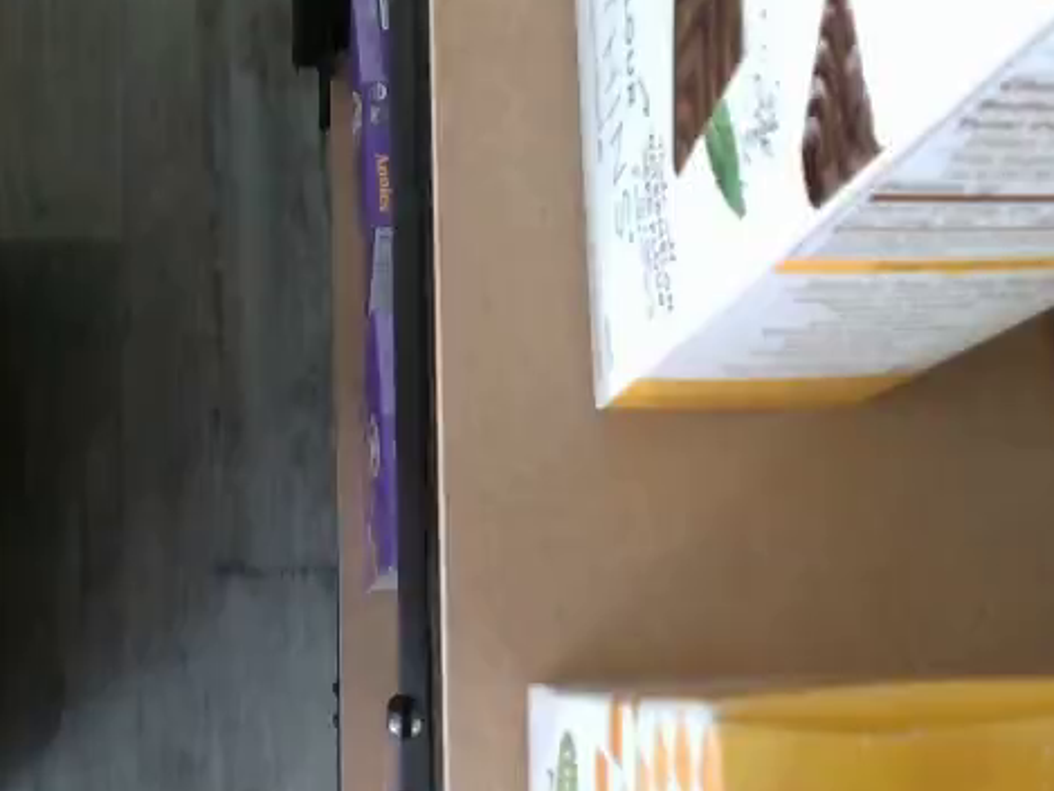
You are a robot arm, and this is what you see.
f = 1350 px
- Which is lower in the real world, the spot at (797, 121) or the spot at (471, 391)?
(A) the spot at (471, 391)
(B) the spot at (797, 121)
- (A) the spot at (471, 391)
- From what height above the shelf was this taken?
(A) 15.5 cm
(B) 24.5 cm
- (B) 24.5 cm
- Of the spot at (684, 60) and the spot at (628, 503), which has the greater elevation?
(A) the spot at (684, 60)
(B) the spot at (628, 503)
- (A) the spot at (684, 60)
